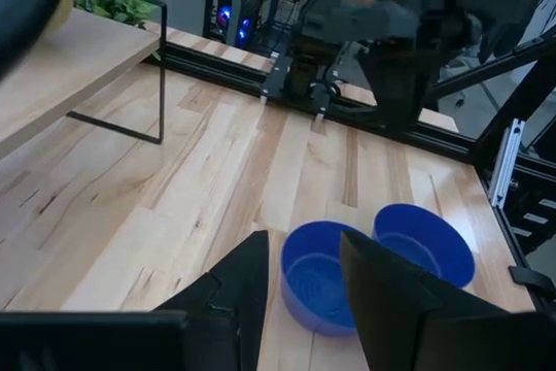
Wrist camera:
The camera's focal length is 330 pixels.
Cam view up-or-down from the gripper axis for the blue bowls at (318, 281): Down
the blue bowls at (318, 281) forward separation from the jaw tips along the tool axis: 21.5 centimeters
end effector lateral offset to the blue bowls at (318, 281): 3.5 centimeters to the right
